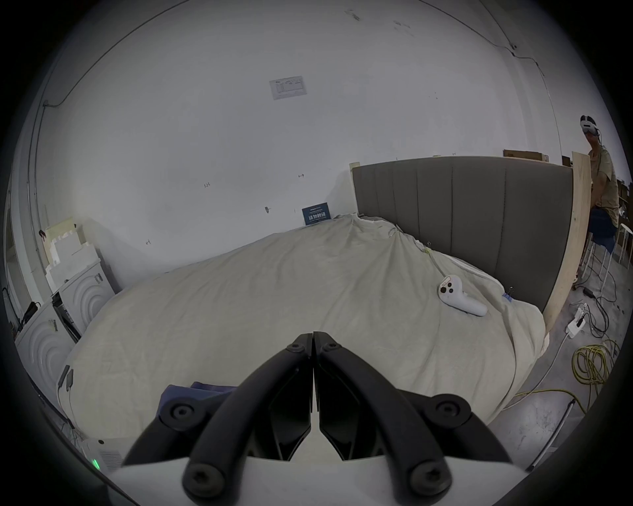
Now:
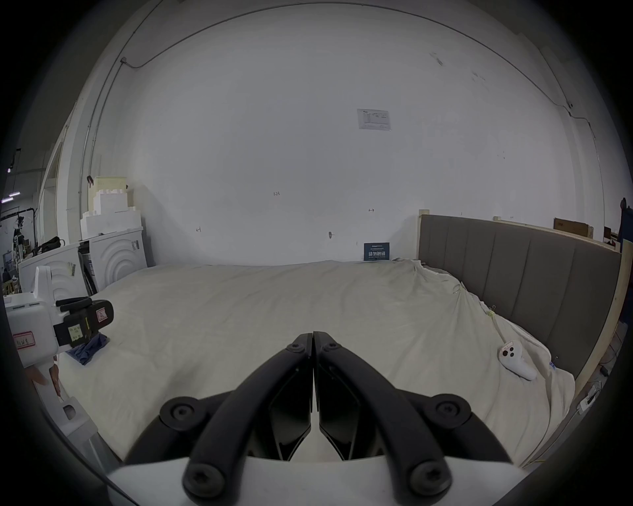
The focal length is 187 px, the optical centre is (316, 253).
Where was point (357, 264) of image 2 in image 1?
[299, 230]
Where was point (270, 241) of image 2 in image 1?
[214, 232]
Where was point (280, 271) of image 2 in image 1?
[226, 258]
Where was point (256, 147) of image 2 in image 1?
[178, 146]
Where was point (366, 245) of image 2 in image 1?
[304, 210]
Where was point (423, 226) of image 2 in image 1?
[355, 179]
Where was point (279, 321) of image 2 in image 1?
[224, 303]
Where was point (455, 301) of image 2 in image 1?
[390, 245]
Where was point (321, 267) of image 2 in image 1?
[264, 242]
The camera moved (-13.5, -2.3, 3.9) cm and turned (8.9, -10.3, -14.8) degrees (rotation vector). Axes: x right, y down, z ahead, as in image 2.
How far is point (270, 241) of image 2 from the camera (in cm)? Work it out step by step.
Match in image 1: (214, 232)
Lens distortion: too large to triangulate
Depth by eye ≈ 122.7 cm
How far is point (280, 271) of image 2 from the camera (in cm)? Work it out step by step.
Match in image 1: (226, 258)
Lens distortion: too large to triangulate
Depth by eye ≈ 102.1 cm
